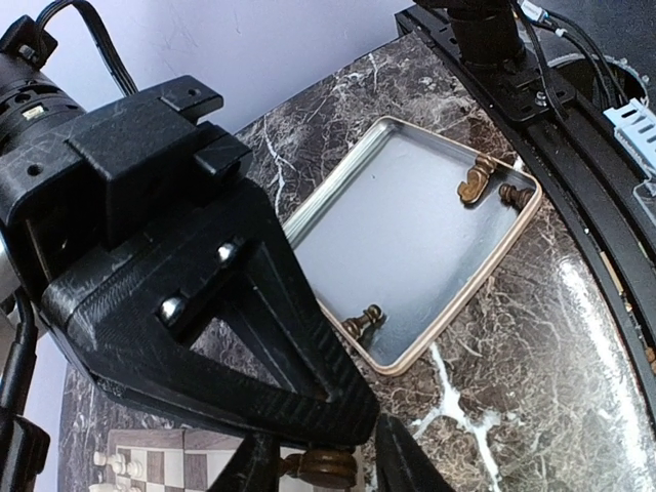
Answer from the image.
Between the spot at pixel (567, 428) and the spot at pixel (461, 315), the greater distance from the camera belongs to the spot at pixel (461, 315).
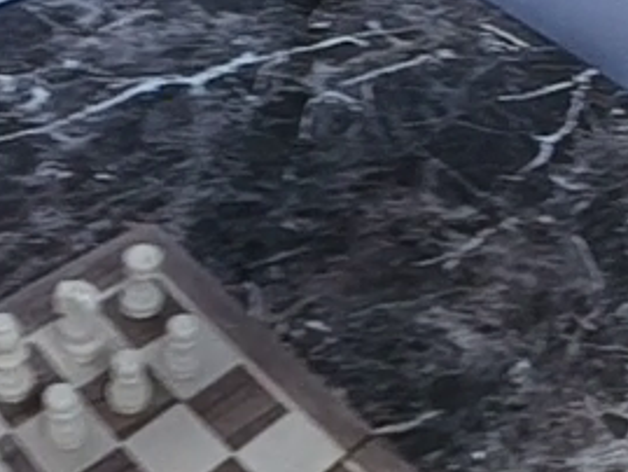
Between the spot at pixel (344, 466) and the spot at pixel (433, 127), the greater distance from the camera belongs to the spot at pixel (433, 127).
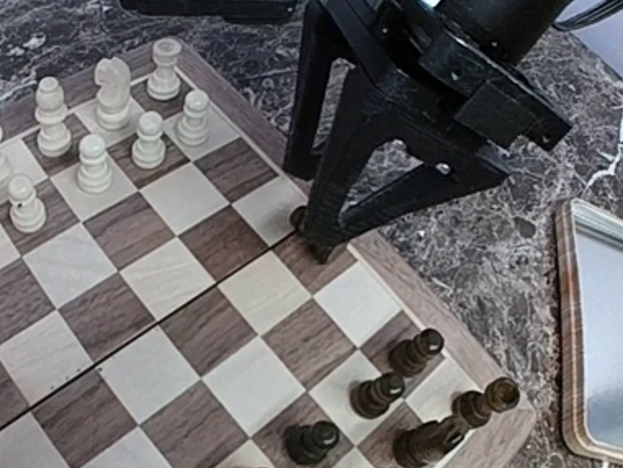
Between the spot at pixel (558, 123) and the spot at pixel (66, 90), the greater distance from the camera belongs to the spot at pixel (66, 90).
